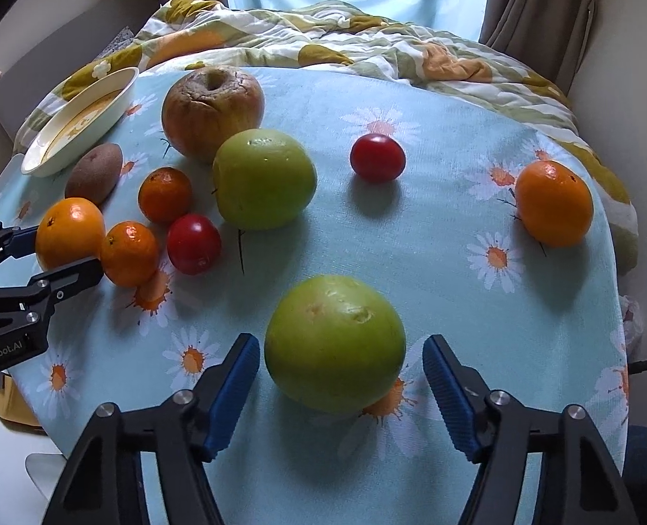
Input: Depth-wise, the green apple at x=335, y=343 or the rumpled quilt at x=338, y=40: which comes first?
Output: The green apple
Input: Depth-wise, the spot at pixel x=473, y=307 or the daisy-print worktop at x=432, y=228: which comes first?
Output: The spot at pixel x=473, y=307
Input: Depth-wise, the spot at pixel x=416, y=366 or the spot at pixel x=477, y=207: which comes first?
Output: The spot at pixel x=416, y=366
Input: Depth-wise, the spot at pixel x=366, y=132 or the spot at pixel x=320, y=408: which comes first?
Output: The spot at pixel x=320, y=408
